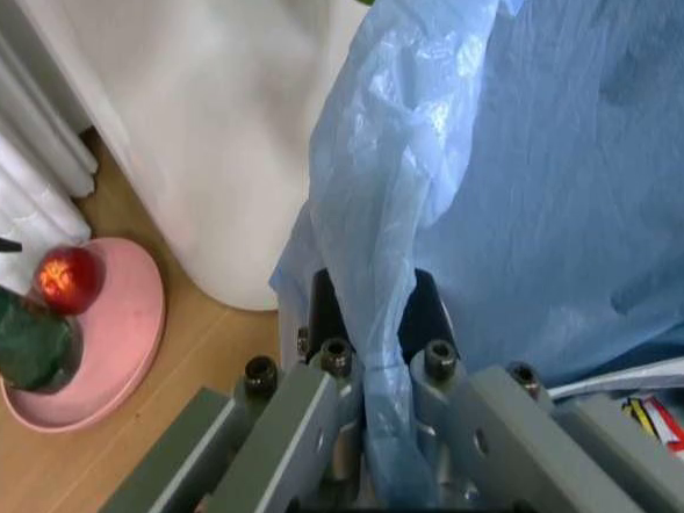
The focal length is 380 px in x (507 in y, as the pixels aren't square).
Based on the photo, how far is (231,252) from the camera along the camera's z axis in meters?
0.421

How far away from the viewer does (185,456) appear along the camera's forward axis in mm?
68

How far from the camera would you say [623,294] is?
7.96 inches

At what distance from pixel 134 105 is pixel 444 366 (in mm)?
299

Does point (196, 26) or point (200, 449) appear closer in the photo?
point (200, 449)

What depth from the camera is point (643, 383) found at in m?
0.182

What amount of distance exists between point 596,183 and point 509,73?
64 mm

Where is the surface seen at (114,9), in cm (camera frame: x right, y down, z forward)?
(-14.7, -11.9, 23.7)

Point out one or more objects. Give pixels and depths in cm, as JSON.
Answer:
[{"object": "pink saucer", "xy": [106, 351], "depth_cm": 48.5}, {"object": "light-blue bag", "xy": [524, 188], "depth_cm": 20.4}]

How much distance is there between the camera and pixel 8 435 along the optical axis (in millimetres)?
456

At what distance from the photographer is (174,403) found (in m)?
0.470

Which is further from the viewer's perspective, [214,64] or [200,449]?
[214,64]

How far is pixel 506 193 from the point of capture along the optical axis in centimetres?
20.7

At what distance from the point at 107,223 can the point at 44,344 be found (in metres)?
0.188

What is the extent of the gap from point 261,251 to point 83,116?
0.433 m

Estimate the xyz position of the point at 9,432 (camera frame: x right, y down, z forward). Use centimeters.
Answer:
(-41.9, 16.6, 45.8)

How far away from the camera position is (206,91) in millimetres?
274

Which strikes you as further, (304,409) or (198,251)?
(198,251)
